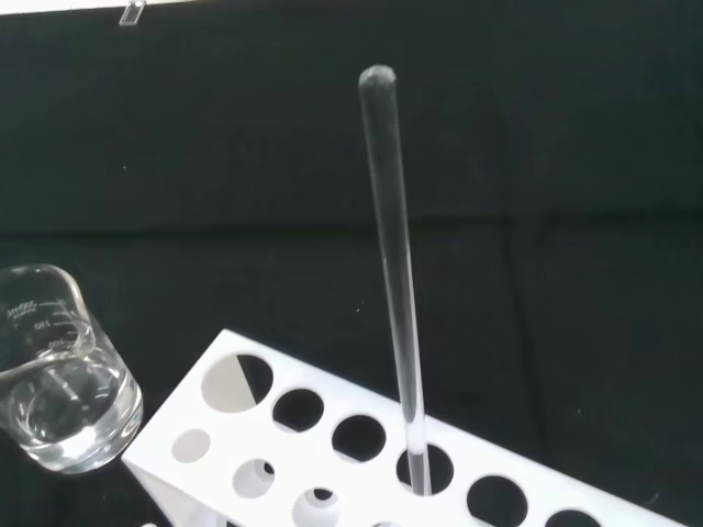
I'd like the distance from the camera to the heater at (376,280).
No heater visible.
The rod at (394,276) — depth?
18.8 centimeters.
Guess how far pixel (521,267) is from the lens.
42.9 centimeters.
